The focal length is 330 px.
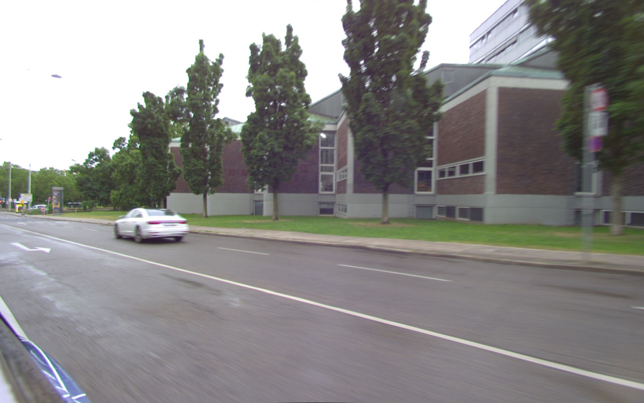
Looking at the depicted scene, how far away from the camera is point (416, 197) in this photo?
26.5 meters

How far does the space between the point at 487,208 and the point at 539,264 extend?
1178 cm

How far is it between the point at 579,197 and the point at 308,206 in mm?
21032

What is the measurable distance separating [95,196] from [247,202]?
47.5 meters

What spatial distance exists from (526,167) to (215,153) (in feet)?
84.1

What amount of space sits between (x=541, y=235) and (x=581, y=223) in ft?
27.8

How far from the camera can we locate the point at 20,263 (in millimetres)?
9281

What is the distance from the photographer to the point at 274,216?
26538 mm

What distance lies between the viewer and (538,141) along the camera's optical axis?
777 inches

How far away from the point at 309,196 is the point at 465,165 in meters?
15.1

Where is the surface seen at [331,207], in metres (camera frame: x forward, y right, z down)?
(33.34, 1.48, 0.72)

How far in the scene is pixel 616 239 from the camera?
491 inches

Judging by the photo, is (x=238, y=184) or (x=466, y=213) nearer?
(x=466, y=213)

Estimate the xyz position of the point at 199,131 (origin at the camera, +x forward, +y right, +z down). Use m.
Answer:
(31.42, -11.03, -6.25)

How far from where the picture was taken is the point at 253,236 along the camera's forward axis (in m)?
16.8

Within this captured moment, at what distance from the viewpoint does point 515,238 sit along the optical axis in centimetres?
1271

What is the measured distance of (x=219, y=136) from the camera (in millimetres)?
32155

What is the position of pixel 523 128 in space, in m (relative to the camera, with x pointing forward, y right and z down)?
(19.64, 12.11, -4.10)

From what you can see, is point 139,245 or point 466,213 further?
point 466,213

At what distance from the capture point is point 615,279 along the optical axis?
24.5 feet

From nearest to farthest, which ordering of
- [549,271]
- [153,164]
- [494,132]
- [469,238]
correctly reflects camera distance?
[549,271], [469,238], [494,132], [153,164]

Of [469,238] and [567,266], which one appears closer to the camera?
[567,266]

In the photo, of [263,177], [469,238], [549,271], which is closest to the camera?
[549,271]
